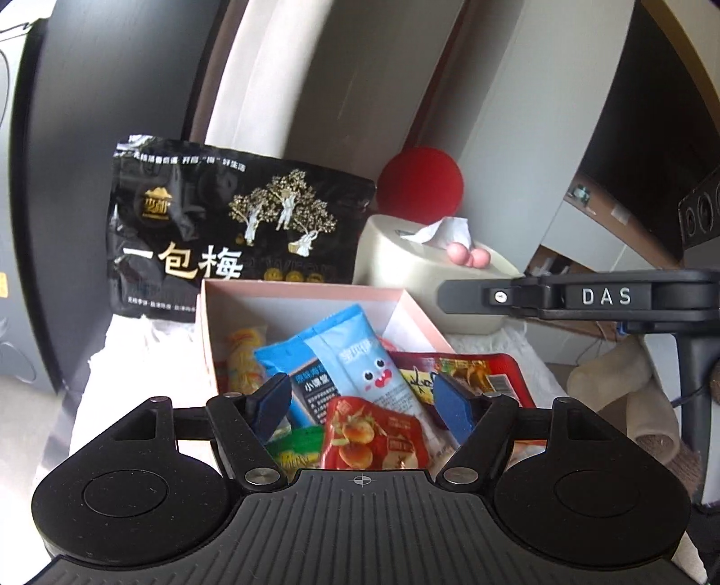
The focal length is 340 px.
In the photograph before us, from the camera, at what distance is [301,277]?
306mm

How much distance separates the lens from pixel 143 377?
219 millimetres

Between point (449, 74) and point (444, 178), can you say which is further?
point (449, 74)

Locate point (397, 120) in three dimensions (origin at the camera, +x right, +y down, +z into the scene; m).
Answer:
(0.084, -0.412, 0.703)

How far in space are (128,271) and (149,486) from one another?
0.850ft

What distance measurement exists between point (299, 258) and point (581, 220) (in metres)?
1.23

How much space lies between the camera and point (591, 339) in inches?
59.73

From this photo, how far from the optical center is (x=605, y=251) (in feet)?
3.96

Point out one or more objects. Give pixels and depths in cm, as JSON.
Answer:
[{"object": "red egg packet", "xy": [374, 439], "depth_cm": 17.9}, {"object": "pink box", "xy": [419, 311], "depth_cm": 31.5}]

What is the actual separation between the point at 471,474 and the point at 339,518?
1.16 inches

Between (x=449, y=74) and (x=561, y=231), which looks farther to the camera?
(x=561, y=231)

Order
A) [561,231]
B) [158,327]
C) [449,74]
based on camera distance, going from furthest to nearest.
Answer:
[561,231], [449,74], [158,327]

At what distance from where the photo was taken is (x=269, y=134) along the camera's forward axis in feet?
1.04

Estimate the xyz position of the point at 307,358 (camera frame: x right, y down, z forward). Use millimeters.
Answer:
(-33, 38, 208)

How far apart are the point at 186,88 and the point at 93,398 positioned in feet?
1.17

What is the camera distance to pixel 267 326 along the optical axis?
26.7cm

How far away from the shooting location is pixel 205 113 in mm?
314

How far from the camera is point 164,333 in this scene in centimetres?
26.1
